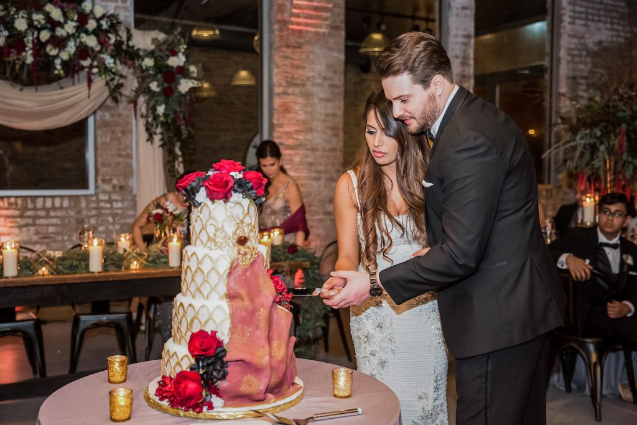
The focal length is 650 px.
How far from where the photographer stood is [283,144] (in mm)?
7734

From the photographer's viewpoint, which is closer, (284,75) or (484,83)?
(284,75)

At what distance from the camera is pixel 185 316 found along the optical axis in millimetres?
1930

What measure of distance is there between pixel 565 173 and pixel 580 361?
16.1ft

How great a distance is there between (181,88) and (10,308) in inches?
106

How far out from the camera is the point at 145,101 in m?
7.07

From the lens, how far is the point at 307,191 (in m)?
7.86

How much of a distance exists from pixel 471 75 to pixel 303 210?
4060 mm

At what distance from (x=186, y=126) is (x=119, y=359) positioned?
5428 mm

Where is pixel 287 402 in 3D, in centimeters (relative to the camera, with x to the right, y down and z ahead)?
(-9, 57, 196)

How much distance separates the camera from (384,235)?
117 inches

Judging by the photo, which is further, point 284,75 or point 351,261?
point 284,75

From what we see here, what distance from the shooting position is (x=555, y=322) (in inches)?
87.7

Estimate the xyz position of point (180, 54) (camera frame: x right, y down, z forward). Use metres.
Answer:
(-1.42, -1.63, 6.73)

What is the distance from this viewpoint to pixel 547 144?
961cm

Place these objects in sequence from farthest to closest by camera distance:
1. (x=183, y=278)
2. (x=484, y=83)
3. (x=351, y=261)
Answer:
(x=484, y=83)
(x=351, y=261)
(x=183, y=278)

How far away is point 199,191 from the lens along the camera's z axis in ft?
6.39

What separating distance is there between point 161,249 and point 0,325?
120 centimetres

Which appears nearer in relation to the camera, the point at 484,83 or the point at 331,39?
the point at 331,39

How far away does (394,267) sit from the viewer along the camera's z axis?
233cm

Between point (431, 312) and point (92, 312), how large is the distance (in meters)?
3.21

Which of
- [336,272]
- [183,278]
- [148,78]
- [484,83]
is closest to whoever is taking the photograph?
[183,278]

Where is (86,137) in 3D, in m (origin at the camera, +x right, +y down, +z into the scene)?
(-2.58, -0.83, 7.24)
